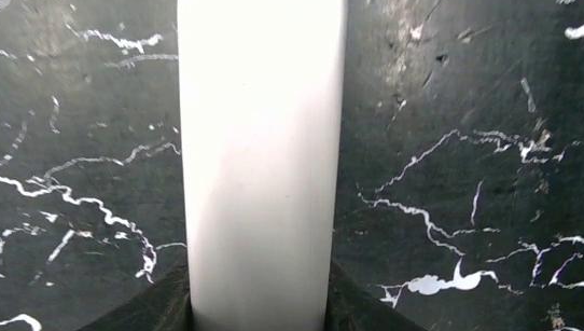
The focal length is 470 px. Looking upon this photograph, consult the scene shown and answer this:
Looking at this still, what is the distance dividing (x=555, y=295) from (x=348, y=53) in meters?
0.13

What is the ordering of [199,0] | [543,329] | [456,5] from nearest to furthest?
[199,0], [456,5], [543,329]

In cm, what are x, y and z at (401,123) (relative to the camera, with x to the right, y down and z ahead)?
(4.0, -1.5, 17.6)

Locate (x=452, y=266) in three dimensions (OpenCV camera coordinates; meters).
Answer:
(0.064, 0.041, 0.187)

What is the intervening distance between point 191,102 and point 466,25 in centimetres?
12.5

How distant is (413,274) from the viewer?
0.19 m

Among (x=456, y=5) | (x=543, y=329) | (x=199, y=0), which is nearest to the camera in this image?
(x=199, y=0)

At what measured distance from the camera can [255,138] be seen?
0.08 metres

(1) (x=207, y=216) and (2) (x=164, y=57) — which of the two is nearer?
(1) (x=207, y=216)

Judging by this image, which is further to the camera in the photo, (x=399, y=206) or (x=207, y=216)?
(x=399, y=206)

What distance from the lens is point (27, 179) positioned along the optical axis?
0.18 m

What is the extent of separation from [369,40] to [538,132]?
2.83 inches

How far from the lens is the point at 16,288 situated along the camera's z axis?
185mm

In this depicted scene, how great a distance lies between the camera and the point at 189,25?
78 mm

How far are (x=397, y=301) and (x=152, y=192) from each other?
0.353ft

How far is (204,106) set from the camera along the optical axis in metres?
0.08

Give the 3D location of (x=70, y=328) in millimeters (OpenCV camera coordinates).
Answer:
(-94, 69, 189)

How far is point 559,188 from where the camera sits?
182 millimetres

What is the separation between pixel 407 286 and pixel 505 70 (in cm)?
8.9

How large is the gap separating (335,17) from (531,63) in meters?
0.12

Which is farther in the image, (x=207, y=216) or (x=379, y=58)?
(x=379, y=58)

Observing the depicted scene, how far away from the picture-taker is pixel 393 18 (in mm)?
170

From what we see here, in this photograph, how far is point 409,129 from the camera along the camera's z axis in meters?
0.18
